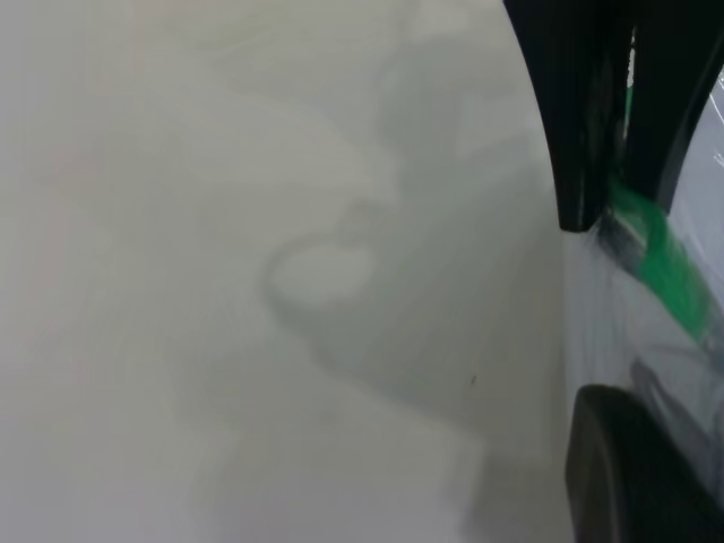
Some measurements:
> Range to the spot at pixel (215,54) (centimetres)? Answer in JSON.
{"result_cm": 41.0}
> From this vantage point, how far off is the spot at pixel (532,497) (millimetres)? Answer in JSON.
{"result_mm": 274}
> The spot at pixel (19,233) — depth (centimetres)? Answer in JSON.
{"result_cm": 36.3}
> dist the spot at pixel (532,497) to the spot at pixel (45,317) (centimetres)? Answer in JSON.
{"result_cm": 23.9}
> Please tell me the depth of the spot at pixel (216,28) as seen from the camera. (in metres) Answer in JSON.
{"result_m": 0.420}
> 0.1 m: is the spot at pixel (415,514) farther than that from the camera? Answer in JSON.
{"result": true}
